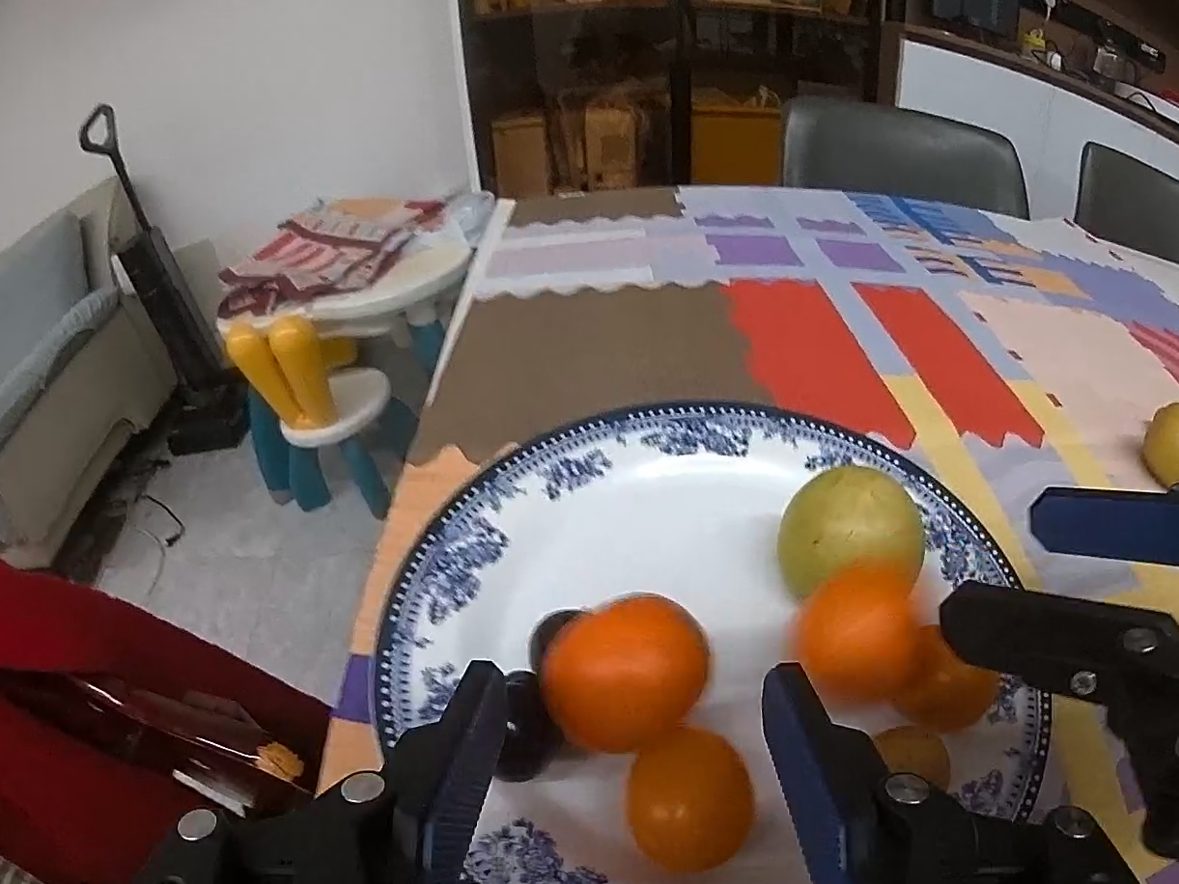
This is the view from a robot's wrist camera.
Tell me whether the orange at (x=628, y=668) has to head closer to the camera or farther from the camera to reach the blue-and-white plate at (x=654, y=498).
farther
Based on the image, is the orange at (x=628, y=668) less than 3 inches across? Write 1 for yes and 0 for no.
1
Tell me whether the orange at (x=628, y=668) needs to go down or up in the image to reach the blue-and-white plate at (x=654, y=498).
up
